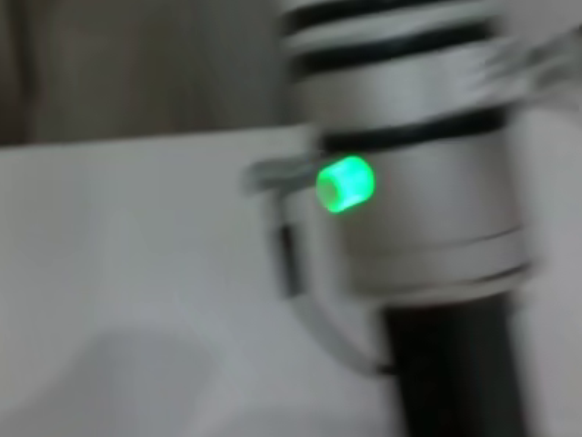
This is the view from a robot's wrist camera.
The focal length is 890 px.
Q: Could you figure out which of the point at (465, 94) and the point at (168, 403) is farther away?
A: point at (168, 403)
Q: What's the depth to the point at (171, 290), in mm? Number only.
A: 543
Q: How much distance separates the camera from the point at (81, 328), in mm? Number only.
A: 512
